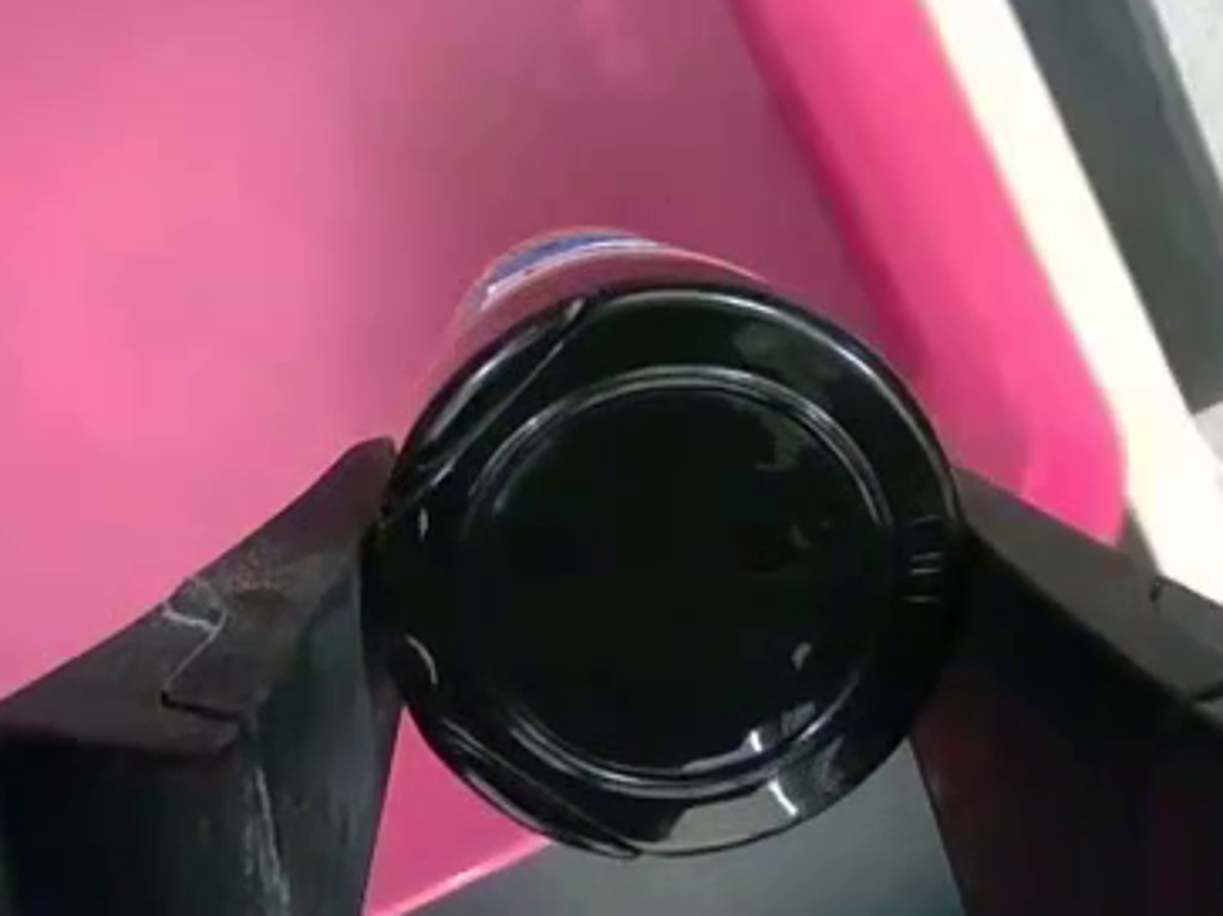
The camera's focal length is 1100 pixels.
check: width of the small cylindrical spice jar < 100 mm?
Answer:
yes
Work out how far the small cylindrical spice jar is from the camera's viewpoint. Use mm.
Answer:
86 mm
